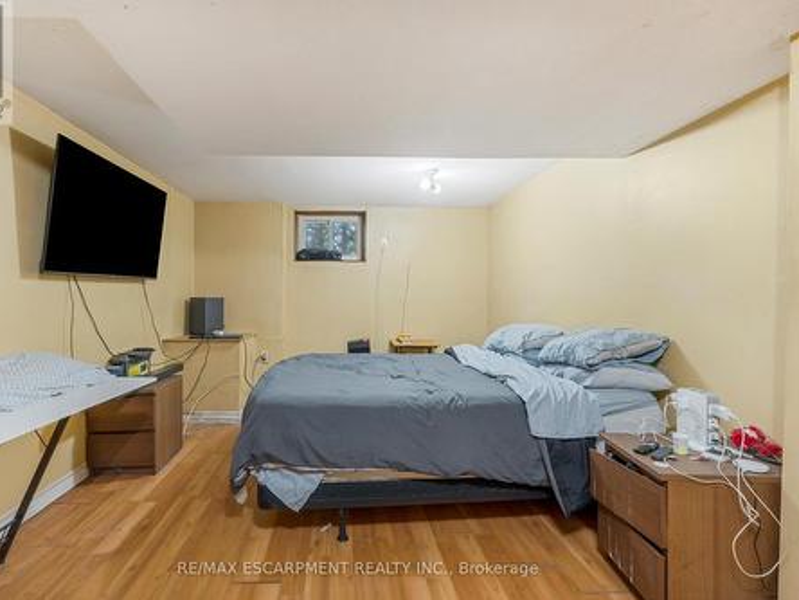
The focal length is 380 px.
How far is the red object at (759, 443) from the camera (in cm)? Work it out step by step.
Edges: (730, 432), (782, 453)
Physical span ~ 22.4 cm
Span in pixels = sqrt((782 - 730)**2 + (453 - 432)**2) = 56 px
Distance = focal length * physical span / span in pixels = 380 * 22.4 / 56 = 152.0 cm
